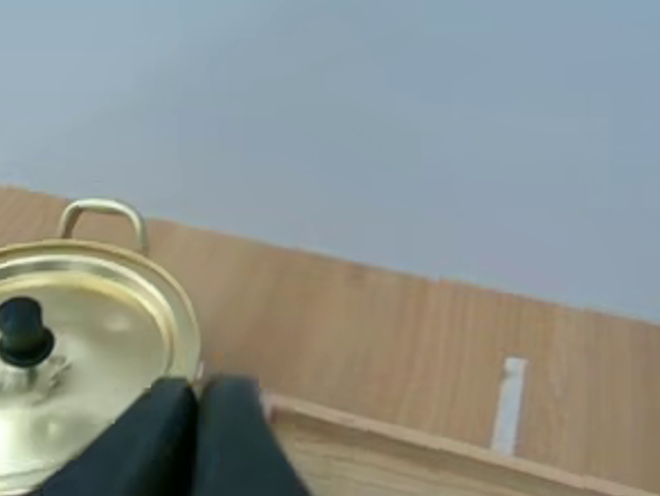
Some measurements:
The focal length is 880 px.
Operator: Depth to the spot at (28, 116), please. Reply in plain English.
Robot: The spot at (28, 116) sits about 601 millimetres away.
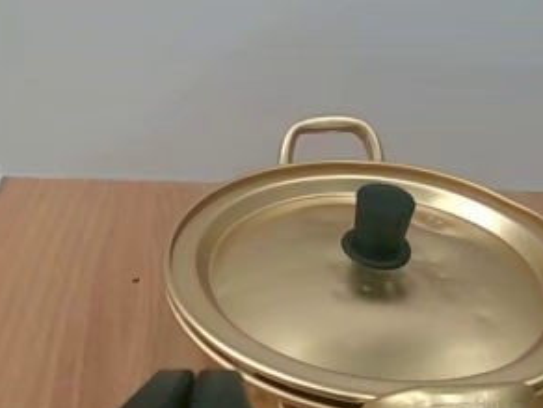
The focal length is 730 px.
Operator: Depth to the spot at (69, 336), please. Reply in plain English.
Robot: The spot at (69, 336) sits about 351 millimetres away.
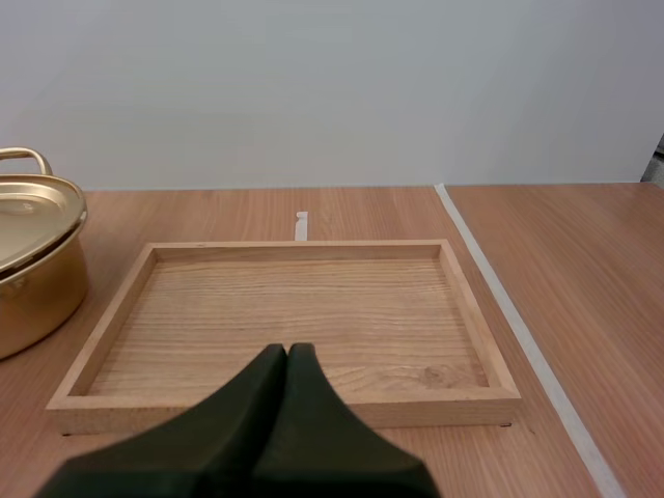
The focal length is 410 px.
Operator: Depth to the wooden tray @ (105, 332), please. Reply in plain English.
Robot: The wooden tray @ (105, 332) sits about 263 millimetres away.
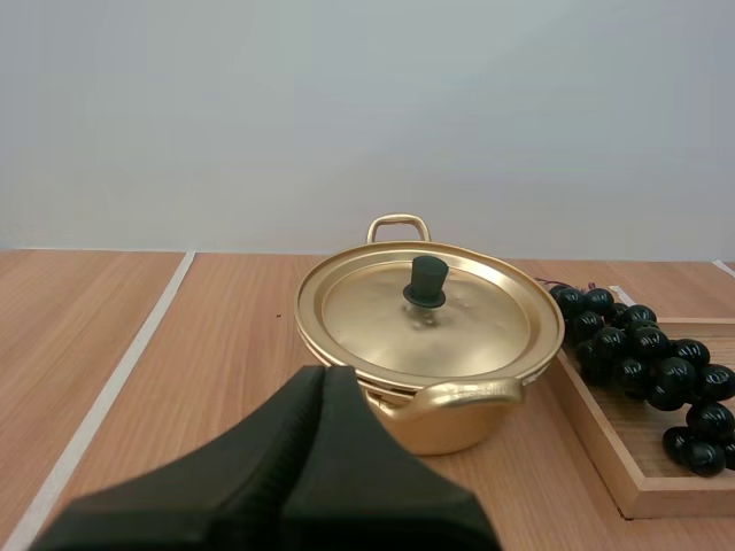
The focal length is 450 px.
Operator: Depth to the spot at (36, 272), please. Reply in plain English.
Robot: The spot at (36, 272) sits about 437 millimetres away.
